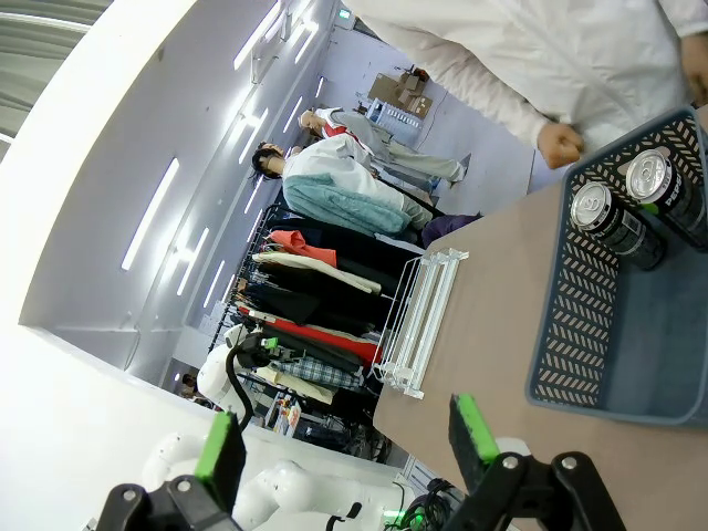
* **distance from camera to pixel (37,401) (metres):** 0.983
* **pixel (51,215) camera depth (metres):** 1.462
* **further back: pixel (127,39) or pixel (613,125):** pixel (127,39)
* **pixel (39,366) observed depth (metres):** 1.019
